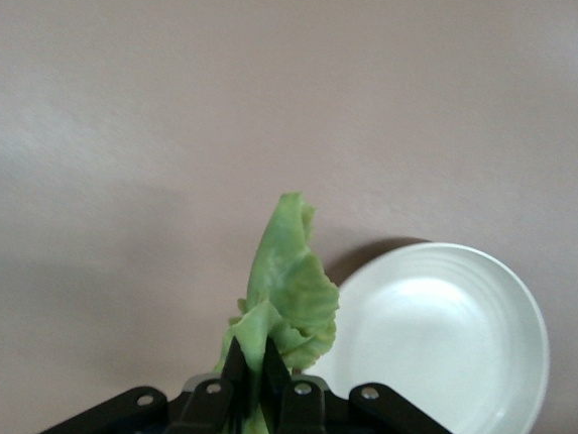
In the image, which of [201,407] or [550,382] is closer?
[201,407]

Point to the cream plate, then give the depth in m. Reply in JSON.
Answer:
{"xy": [450, 340], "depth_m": 0.312}

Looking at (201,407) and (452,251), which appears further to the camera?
(452,251)

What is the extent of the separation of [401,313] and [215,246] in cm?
15.2

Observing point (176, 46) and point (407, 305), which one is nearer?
point (176, 46)

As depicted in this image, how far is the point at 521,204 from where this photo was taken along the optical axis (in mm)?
327

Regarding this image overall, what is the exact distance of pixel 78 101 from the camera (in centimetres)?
26.4

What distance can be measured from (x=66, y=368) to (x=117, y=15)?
0.249m

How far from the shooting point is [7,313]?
0.858ft

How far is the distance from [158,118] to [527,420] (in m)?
0.367

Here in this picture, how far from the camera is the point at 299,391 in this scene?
111mm

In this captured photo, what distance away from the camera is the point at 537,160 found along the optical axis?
32.8 centimetres

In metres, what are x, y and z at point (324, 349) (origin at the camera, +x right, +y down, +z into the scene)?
(0.013, 0.050, 0.146)

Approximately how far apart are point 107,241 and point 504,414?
1.109ft

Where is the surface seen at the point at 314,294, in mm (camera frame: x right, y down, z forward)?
(9, 27, 139)

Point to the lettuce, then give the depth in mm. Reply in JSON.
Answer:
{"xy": [283, 290], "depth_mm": 138}

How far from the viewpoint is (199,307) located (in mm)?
285

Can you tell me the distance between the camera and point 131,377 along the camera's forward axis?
279 mm

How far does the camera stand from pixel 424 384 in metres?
0.309
